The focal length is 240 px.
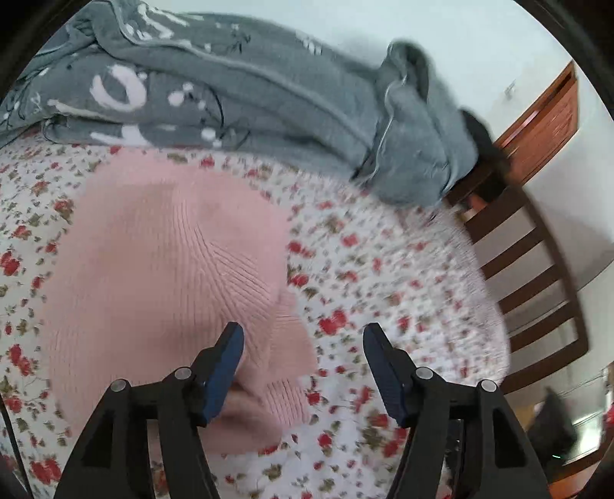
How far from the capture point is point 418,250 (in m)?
0.473

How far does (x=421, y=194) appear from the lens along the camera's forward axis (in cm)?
43.5

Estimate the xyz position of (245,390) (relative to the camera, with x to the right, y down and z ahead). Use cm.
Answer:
(-3.7, 7.8, 13.2)

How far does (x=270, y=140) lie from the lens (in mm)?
342

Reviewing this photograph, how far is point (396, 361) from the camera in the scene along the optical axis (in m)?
0.081

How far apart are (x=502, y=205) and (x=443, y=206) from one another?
0.202m

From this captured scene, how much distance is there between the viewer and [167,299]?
0.129m

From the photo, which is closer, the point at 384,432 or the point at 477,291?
the point at 384,432

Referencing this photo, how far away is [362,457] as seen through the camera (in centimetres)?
16.7

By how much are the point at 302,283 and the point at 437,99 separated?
48.6 cm

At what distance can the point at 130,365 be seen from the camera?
10.9 cm

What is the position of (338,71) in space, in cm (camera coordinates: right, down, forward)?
(6.7, -38.1, 33.9)

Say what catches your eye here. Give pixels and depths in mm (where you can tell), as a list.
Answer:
- floral bedsheet [383, 268]: 356 mm
- pink ribbed knit garment [161, 276]
- grey patterned quilt [238, 91]: 254 mm
- dark wooden chair [540, 279]

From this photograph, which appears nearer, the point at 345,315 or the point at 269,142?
the point at 345,315

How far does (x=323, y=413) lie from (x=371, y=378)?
0.072 metres

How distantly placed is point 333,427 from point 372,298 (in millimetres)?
176

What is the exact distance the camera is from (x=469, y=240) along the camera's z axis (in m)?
0.578

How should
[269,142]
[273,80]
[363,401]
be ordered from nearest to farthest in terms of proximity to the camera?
1. [363,401]
2. [273,80]
3. [269,142]
